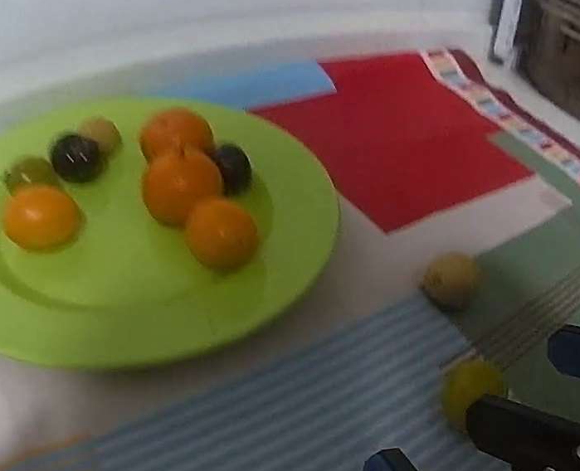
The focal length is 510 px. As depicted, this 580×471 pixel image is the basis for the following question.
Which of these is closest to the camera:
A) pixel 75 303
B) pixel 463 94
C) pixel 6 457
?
pixel 6 457

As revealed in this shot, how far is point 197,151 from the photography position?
0.246 m

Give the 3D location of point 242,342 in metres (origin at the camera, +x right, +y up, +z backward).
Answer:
(-0.019, -0.044, -0.207)

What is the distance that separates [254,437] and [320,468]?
0.027 meters

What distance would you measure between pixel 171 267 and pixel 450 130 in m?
0.265

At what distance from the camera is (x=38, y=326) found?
181 millimetres

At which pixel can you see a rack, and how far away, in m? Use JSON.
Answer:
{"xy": [508, 2], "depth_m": 0.503}

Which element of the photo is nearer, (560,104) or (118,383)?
(118,383)

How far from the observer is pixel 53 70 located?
0.303 meters

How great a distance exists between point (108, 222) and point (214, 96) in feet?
0.499

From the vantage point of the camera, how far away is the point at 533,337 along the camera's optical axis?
0.234 metres

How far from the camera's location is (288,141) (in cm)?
30.0

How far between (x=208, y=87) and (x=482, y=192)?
0.677 feet

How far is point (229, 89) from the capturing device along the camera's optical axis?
1.211 ft

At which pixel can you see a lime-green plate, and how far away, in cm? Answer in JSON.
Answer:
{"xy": [126, 318], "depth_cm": 19.6}

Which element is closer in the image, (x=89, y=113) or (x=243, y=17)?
(x=89, y=113)

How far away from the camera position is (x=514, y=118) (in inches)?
17.28

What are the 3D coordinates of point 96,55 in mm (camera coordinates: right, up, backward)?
(-125, 128, -318)

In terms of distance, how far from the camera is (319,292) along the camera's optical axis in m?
0.235
